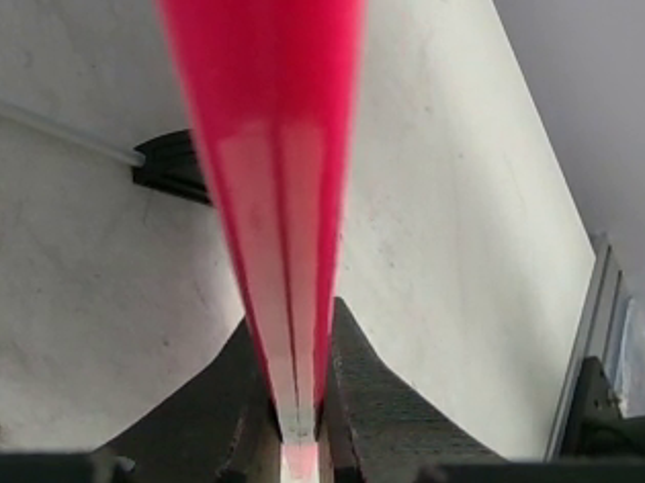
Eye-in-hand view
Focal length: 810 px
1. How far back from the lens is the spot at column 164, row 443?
About 81 mm
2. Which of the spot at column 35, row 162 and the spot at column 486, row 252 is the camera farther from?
The spot at column 486, row 252
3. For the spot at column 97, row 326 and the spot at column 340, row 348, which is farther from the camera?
The spot at column 97, row 326
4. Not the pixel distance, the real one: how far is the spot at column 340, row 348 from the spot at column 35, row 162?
About 148 mm
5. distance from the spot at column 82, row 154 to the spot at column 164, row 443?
About 181 mm
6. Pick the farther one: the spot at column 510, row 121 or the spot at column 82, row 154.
The spot at column 510, row 121
